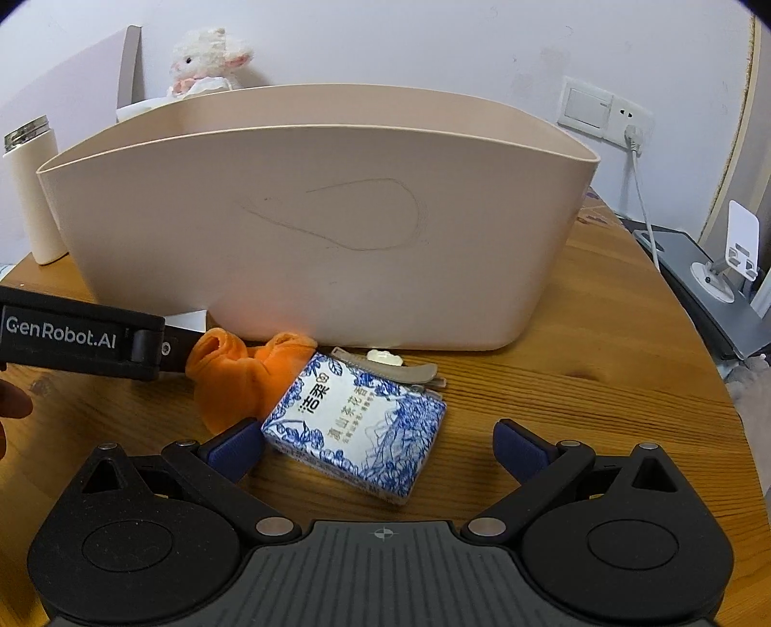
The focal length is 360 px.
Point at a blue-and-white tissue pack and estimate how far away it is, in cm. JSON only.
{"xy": [360, 427], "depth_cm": 14.1}
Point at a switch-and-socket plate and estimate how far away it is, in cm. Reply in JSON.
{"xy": [590, 109], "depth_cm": 43.6}
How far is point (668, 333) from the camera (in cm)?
23.6
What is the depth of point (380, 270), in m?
0.15
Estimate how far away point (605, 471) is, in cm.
7.7
